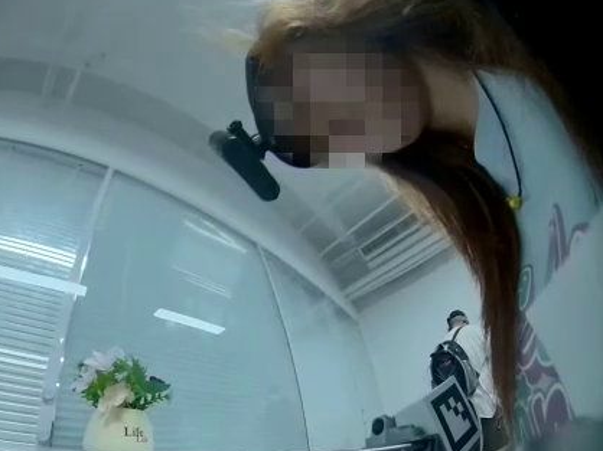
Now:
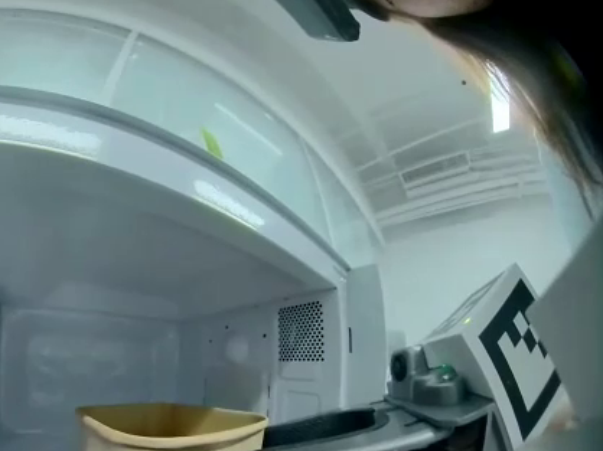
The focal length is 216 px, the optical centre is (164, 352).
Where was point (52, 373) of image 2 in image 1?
out of view
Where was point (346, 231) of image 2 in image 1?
[308, 320]
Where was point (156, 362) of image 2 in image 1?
out of view
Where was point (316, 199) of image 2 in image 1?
[272, 303]
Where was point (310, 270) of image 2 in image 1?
out of view
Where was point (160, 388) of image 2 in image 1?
out of view
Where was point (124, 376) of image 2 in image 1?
out of view
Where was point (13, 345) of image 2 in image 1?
out of view
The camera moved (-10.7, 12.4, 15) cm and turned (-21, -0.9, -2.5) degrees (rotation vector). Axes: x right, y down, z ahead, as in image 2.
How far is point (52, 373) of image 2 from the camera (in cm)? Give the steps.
Match in image 1: out of view, so can't triangulate
Depth ≈ 28.8 cm
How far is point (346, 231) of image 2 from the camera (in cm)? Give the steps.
Match in image 1: (308, 320)
Lens distortion: too large to triangulate
Depth ≈ 105.6 cm
